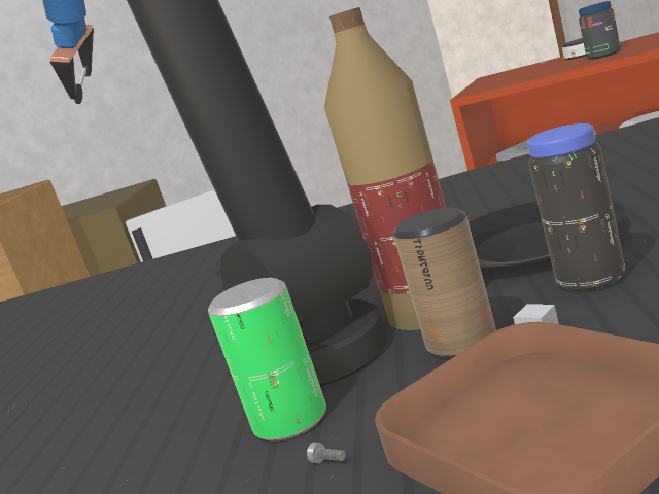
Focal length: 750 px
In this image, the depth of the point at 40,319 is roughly 124.0 centimeters.
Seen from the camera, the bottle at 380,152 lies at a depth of 69.4 centimeters.
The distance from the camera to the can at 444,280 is 63.7 centimeters.
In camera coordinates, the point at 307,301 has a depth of 67.6 centimeters.
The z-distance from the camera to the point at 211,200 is 217.5 centimeters.
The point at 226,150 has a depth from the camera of 67.7 centimeters.
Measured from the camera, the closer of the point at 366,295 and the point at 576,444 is the point at 576,444.
